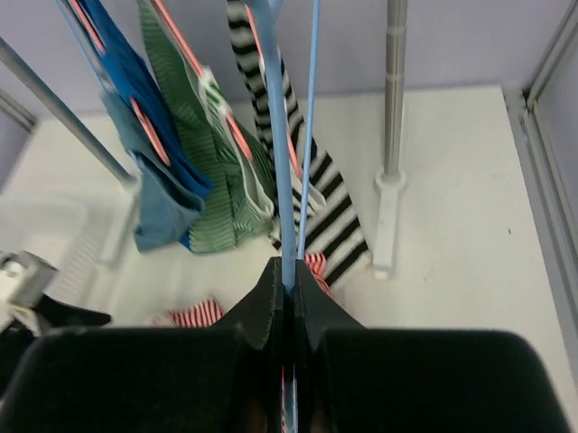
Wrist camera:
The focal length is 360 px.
| depth reading for pixel [560, 174] | 63 cm |
| pixel [527, 275] range from camera | 54 cm |
| pixel [206, 282] z distance from camera | 64 cm |
